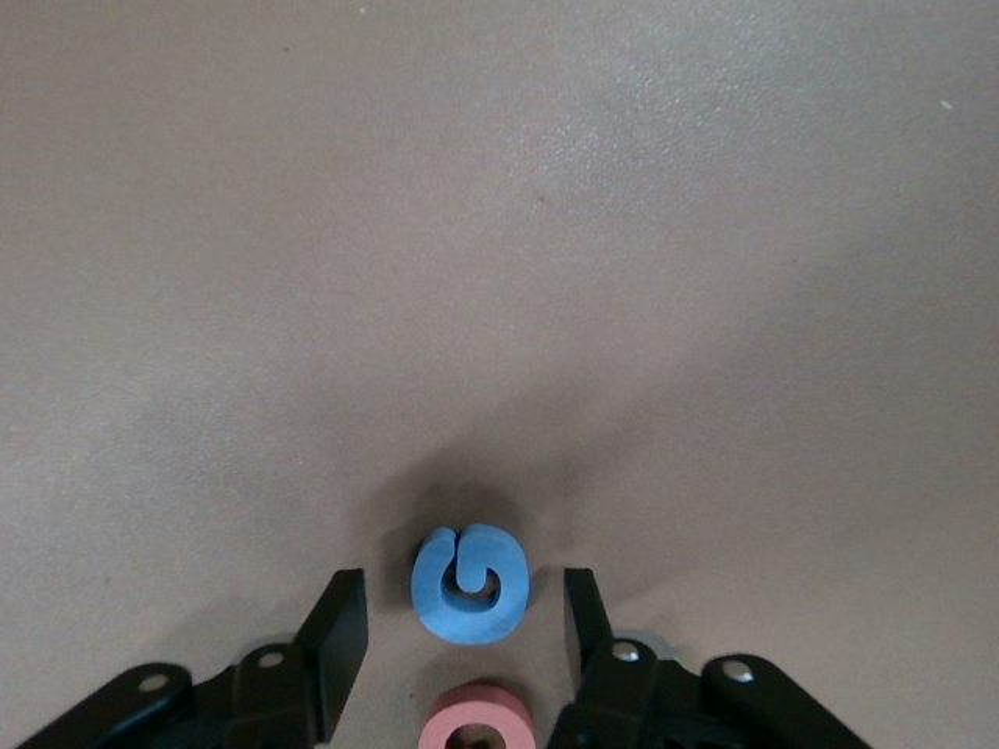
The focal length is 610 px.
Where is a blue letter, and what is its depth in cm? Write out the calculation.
Pixel: (469, 584)
Edge pixels: (470, 525), (470, 645)
Apparent size = 645 - 525 = 120 px
True size ≈ 3.3 cm
Distance = focal length * true size / apparent size = 610 * 3.3 / 120 = 16.8 cm
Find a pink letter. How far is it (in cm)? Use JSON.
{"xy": [472, 717], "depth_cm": 16.3}
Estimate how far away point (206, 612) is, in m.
0.17
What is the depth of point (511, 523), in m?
0.17
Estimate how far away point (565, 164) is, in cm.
15.3
